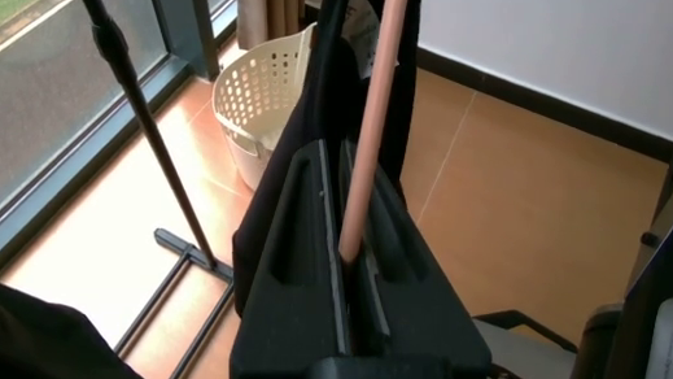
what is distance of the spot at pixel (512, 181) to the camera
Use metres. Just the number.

1.40

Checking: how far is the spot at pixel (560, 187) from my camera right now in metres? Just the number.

1.41

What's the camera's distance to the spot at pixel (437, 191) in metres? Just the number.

1.35

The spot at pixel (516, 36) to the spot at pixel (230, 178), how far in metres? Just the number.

1.03

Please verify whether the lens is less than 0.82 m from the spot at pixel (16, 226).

no

